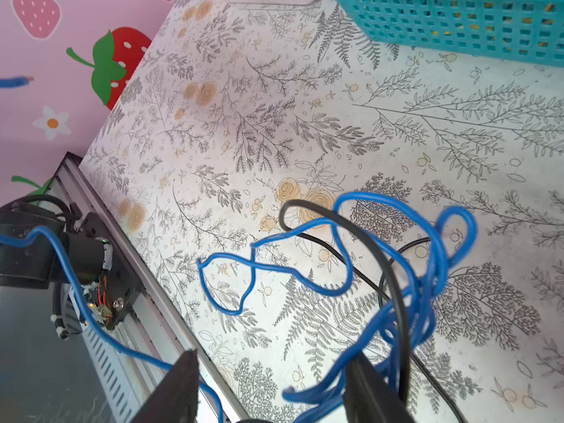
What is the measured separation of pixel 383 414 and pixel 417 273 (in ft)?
0.605

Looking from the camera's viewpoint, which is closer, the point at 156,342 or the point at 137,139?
the point at 156,342

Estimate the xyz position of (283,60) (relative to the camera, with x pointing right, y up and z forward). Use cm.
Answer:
(0.2, 18.1, 36.9)

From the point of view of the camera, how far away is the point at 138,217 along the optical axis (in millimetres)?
430

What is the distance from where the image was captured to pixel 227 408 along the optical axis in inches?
11.02

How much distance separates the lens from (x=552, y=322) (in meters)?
0.191

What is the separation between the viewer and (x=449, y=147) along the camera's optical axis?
0.247 metres

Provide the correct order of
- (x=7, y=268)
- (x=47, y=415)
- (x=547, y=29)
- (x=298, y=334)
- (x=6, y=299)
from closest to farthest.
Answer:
(x=547, y=29), (x=298, y=334), (x=7, y=268), (x=47, y=415), (x=6, y=299)

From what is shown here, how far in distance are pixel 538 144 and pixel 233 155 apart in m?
0.291

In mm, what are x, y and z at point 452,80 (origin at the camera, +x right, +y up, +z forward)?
(150, 109, 260)

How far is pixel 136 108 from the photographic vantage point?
52.1 cm

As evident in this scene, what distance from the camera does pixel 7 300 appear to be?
552mm

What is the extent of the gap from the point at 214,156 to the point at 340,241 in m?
0.207

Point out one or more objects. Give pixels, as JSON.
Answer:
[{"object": "black cable", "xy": [402, 329]}]

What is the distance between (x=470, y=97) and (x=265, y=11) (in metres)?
0.307

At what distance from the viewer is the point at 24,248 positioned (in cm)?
32.1

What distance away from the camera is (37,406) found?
0.418 meters

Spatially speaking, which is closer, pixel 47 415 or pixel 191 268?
pixel 191 268
